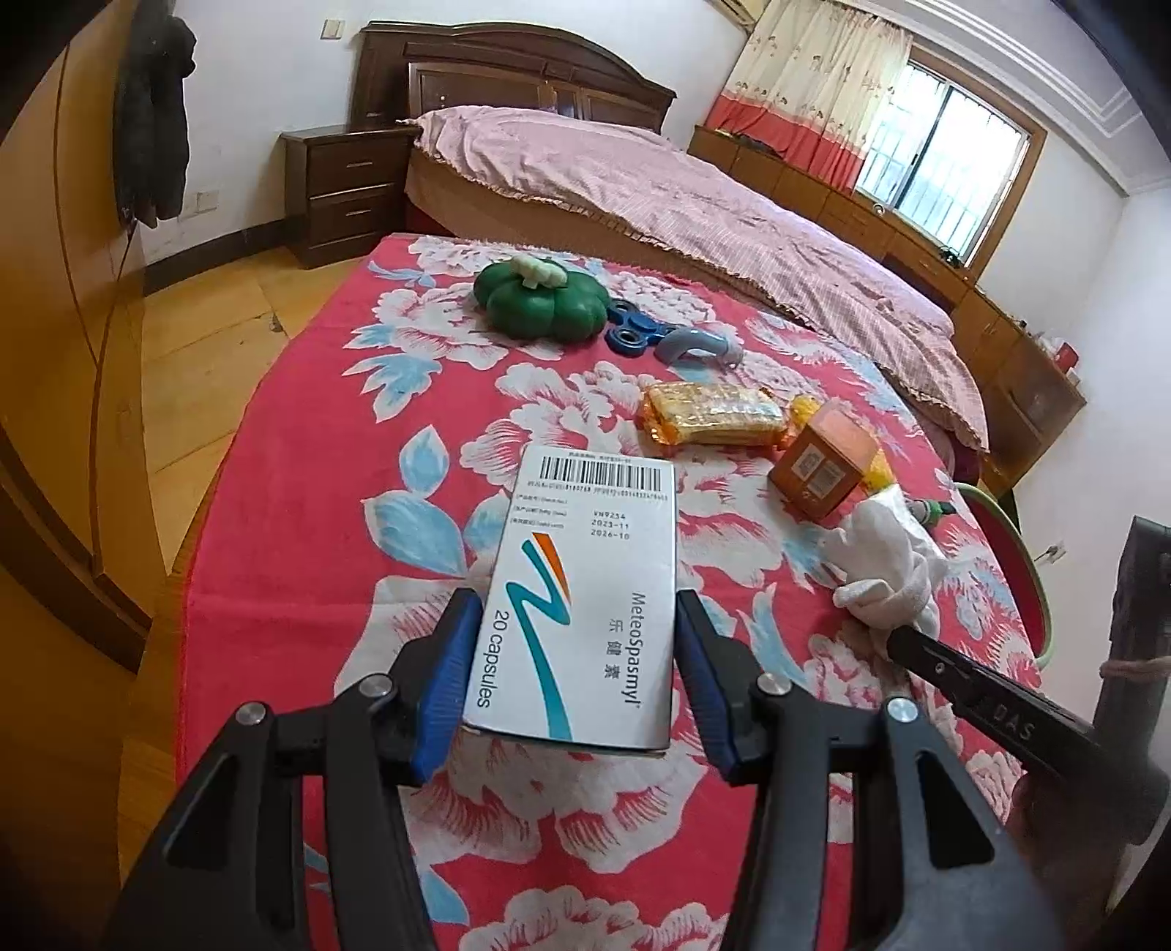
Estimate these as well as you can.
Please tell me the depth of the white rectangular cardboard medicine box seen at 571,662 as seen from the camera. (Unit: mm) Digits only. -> 100
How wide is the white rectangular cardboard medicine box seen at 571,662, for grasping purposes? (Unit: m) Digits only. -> 0.047
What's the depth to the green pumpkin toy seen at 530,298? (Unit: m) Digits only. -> 0.264
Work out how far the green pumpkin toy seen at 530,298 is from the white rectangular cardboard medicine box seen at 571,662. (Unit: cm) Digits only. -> 22.9
